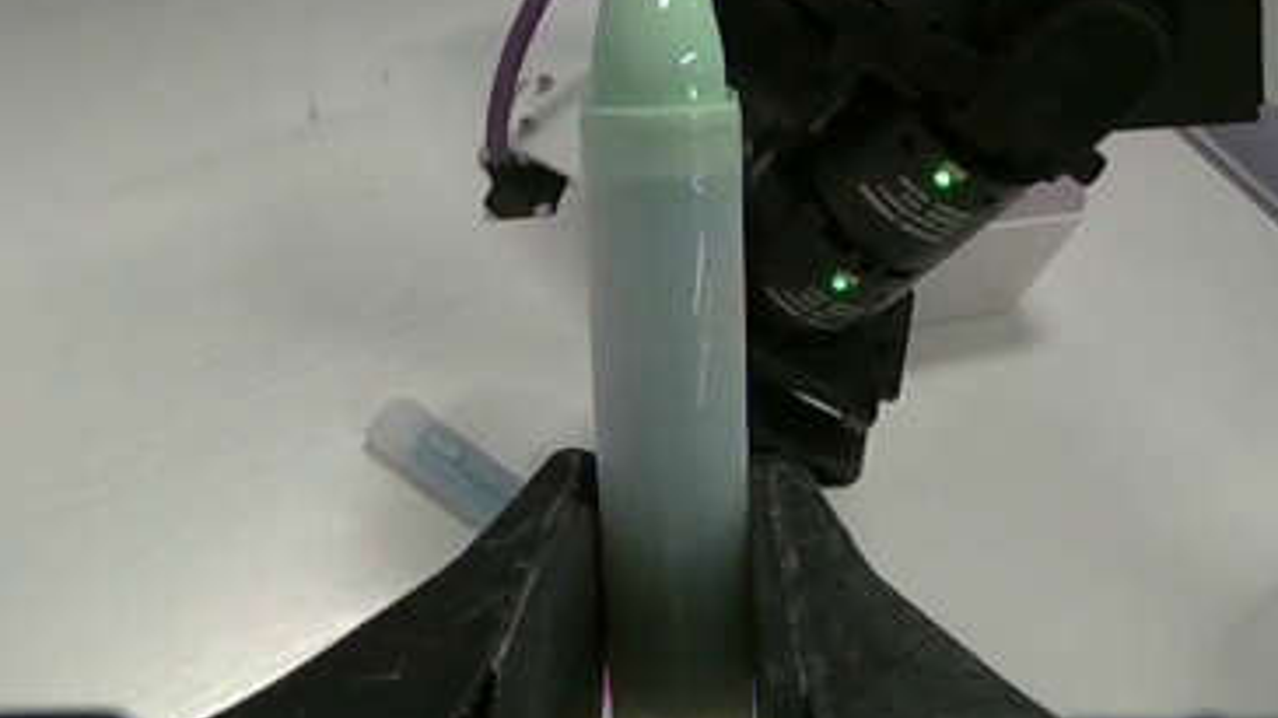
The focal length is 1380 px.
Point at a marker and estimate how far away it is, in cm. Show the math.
Pixel: (660, 120)
Endpoints: (593, 352), (744, 348)
Apparent size = sqrt((744 - 593)^2 + (352 - 348)^2) = 151 px
Physical size ≈ 1.3 cm
Distance from the camera = focal length * physical size / apparent size = 1380 * 1.3 / 151 = 11.9 cm
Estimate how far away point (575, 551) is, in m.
0.11
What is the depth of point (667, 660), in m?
0.12
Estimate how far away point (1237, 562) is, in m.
0.61
